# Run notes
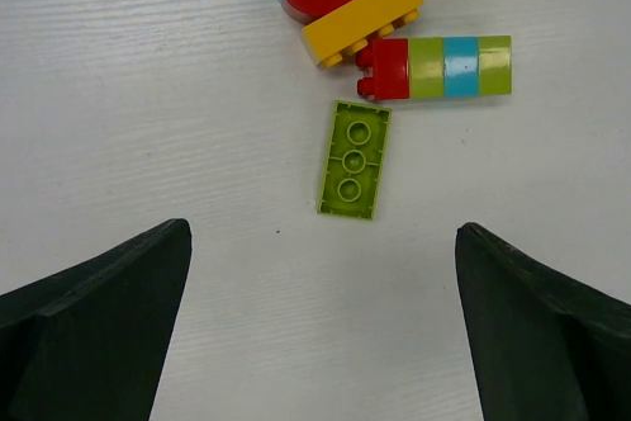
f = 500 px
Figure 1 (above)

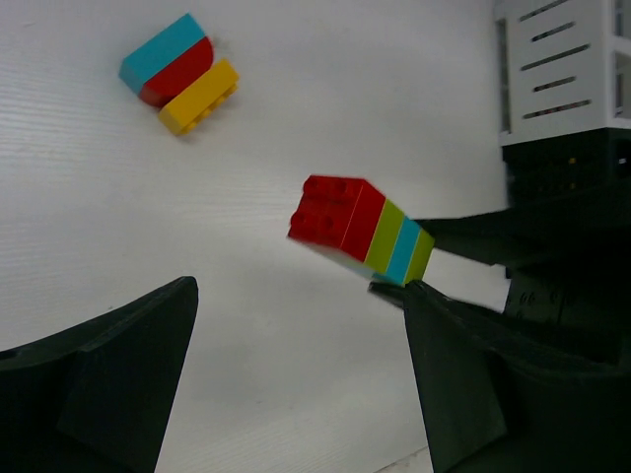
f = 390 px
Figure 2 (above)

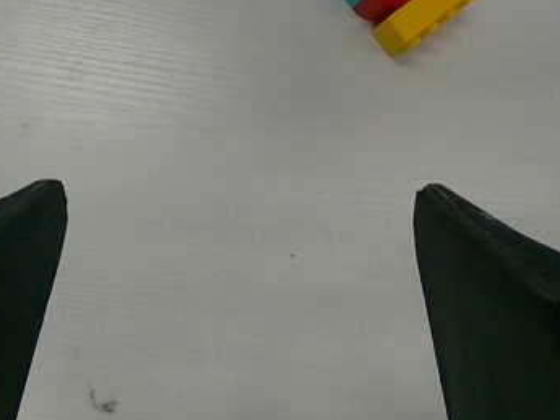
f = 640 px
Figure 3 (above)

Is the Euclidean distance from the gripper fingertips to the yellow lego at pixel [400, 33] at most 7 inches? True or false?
false
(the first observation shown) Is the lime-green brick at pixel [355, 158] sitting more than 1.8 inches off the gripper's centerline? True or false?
true
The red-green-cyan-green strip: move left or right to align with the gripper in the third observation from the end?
left
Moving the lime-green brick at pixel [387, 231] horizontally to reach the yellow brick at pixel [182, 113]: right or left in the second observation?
left
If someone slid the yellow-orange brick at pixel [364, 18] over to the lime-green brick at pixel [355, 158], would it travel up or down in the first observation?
down
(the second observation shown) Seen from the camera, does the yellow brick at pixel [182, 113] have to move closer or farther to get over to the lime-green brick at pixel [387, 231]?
closer
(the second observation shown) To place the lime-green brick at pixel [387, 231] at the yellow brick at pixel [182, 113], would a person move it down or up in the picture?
up
